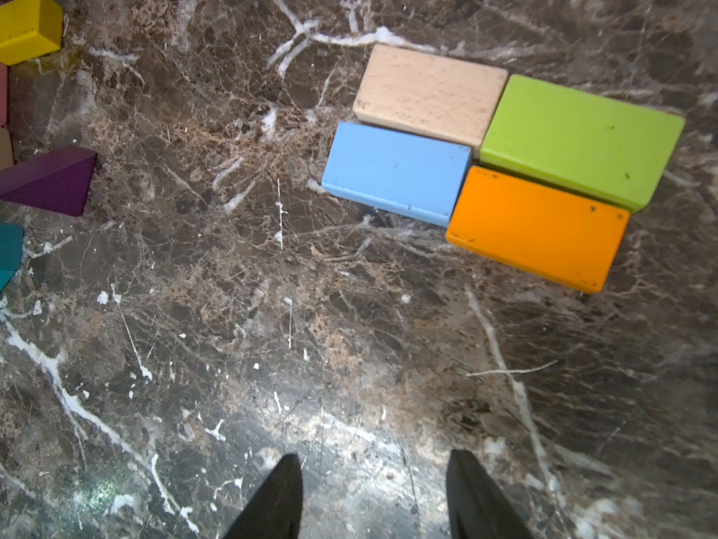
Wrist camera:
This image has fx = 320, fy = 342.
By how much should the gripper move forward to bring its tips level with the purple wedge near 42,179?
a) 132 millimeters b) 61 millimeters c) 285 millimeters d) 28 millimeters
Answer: a
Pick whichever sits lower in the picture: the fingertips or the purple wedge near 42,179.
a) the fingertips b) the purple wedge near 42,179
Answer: a
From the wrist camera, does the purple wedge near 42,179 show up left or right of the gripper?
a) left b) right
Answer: a
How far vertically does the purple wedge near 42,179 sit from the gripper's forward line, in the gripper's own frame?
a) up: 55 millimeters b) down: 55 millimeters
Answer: a
